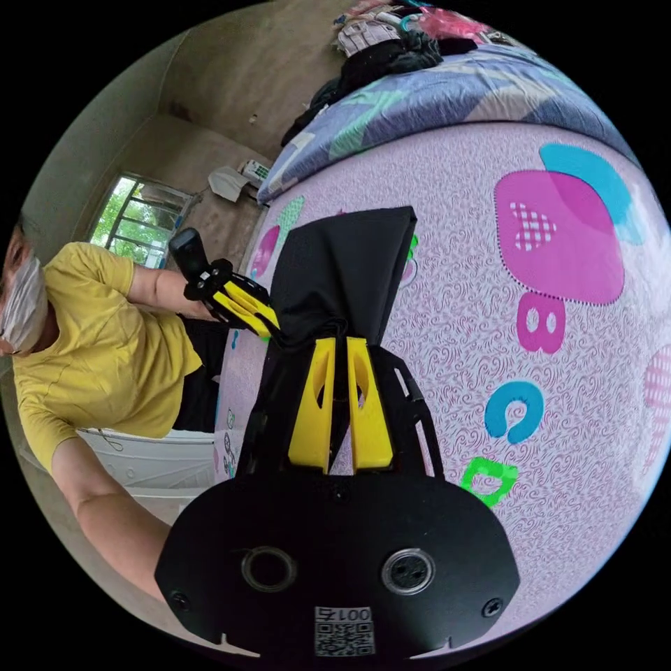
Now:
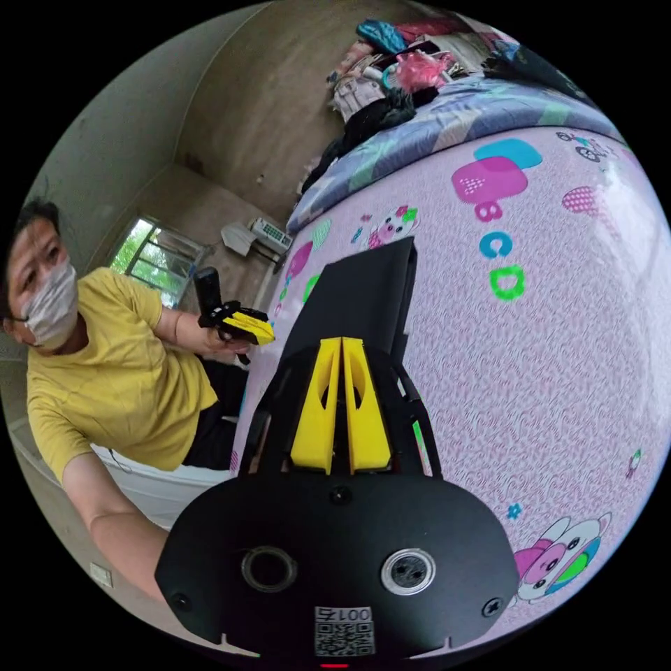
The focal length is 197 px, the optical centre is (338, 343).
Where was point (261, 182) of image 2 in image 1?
[254, 122]
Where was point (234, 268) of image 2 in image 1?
[224, 215]
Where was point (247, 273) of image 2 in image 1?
[238, 219]
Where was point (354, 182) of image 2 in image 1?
[335, 147]
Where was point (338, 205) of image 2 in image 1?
[316, 176]
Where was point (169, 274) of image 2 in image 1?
[155, 228]
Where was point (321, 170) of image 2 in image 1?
[306, 120]
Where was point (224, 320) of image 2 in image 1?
moved
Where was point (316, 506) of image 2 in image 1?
on the gripper
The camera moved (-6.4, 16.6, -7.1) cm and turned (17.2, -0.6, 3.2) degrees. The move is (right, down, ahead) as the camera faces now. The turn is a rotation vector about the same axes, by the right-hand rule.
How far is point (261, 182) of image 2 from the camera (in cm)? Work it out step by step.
Same point in image 1: (254, 122)
Lens distortion: too large to triangulate
Estimated depth ≈ 233.3 cm
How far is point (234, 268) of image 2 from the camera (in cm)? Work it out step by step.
Same point in image 1: (224, 215)
Lens distortion: too large to triangulate
Estimated depth ≈ 261.7 cm
